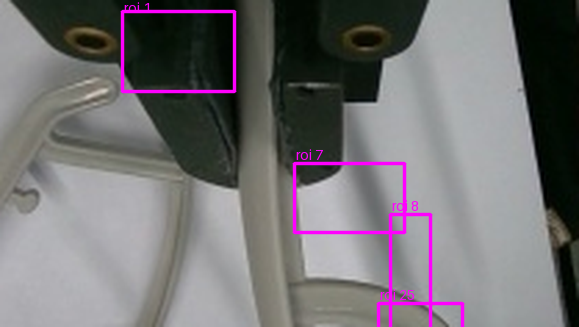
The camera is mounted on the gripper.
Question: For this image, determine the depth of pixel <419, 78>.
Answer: 0.226 m

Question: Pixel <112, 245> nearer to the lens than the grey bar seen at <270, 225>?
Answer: nope

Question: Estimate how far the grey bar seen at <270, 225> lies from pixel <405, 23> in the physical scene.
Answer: 0.046 m

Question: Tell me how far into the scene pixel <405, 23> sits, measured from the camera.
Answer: 0.068 m

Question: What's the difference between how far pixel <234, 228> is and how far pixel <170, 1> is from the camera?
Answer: 0.178 m

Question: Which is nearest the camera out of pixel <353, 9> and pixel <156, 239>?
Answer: pixel <353, 9>

